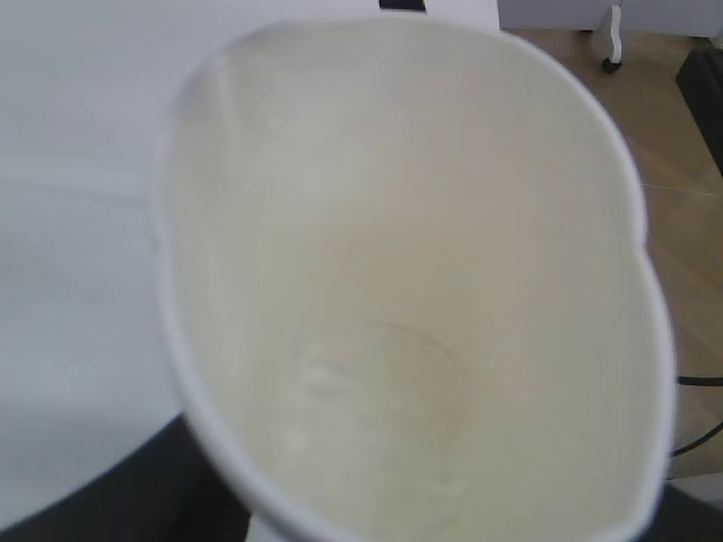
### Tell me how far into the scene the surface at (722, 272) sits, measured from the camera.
133.6 cm.

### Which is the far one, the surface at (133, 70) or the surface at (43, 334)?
The surface at (133, 70).

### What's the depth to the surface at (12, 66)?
35.9 cm.

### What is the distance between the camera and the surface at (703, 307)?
126.6 cm.

